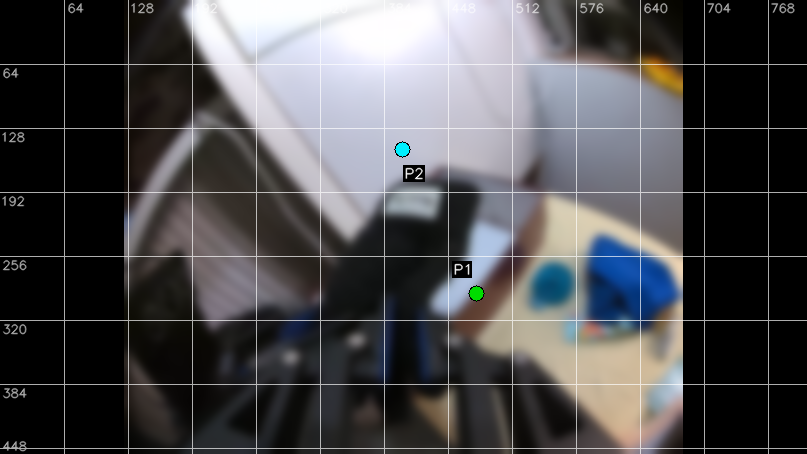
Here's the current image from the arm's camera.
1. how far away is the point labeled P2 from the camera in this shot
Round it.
Maybe 30 cm.
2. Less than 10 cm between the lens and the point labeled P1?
No
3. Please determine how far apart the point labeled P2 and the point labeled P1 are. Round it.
My estimate is 22 cm.
